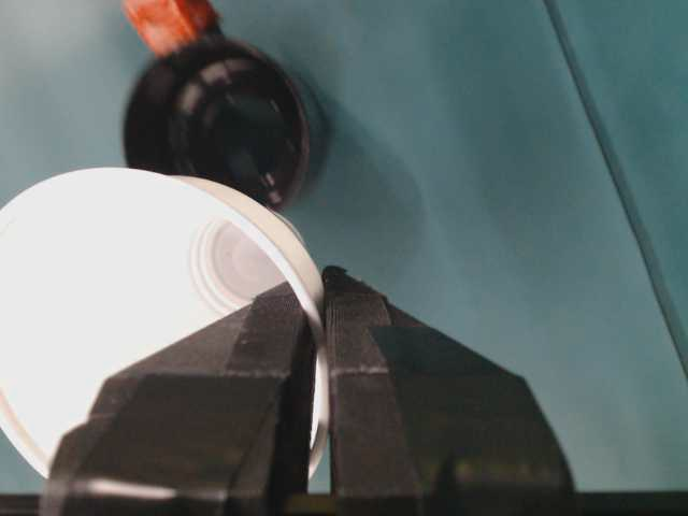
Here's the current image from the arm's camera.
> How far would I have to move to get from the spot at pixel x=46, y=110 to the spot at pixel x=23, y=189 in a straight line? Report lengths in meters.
~0.041 meters
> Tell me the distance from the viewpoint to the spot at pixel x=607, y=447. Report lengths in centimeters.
~32.4 centimeters
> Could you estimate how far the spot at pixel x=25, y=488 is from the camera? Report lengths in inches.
~14.3 inches
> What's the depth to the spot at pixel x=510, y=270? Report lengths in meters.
~0.312 meters
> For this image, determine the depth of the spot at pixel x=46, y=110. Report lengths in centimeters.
~31.9 centimeters
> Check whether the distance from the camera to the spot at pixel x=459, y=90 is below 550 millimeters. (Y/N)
Y
